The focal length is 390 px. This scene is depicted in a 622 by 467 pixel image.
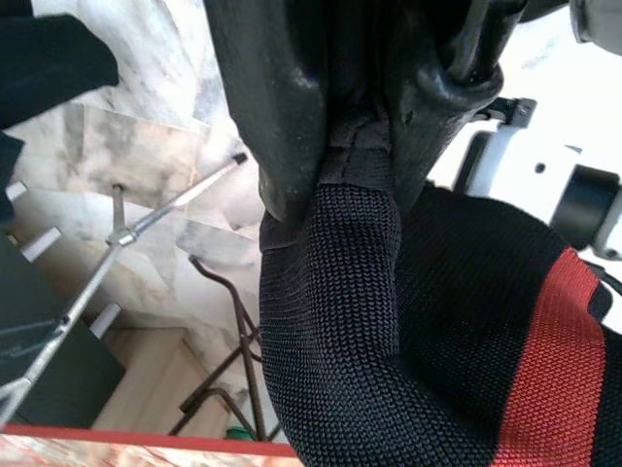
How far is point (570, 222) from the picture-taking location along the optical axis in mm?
216

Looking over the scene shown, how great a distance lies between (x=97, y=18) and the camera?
895mm

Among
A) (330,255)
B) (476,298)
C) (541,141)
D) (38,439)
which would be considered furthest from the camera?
(38,439)

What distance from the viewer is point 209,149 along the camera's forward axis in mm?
1021

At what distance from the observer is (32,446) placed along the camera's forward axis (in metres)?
0.71

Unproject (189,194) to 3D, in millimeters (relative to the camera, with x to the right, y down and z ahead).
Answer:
(-299, -116, 951)

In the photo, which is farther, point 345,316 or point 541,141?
point 541,141

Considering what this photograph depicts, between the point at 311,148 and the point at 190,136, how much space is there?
3.382ft

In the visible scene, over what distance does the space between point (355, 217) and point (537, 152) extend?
0.16m

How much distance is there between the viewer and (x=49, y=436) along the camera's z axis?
0.69 metres

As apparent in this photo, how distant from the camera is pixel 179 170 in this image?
1.07m

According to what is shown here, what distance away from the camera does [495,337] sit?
3.62 inches

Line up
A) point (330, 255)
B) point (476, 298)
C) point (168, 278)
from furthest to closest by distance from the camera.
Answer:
point (168, 278) > point (476, 298) > point (330, 255)

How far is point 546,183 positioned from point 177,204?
0.87 m

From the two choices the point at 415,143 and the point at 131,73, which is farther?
the point at 131,73

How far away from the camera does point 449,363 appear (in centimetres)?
8.6

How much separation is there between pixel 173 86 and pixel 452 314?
1.01 metres

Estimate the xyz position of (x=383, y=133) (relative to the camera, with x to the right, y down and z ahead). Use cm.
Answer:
(1.2, -1.8, 6.5)

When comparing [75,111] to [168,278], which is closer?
[75,111]

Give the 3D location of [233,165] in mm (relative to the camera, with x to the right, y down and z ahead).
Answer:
(-199, -195, 1001)

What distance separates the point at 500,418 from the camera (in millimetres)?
77

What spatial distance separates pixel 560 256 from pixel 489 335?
39 mm

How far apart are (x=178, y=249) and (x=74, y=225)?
14.43 inches
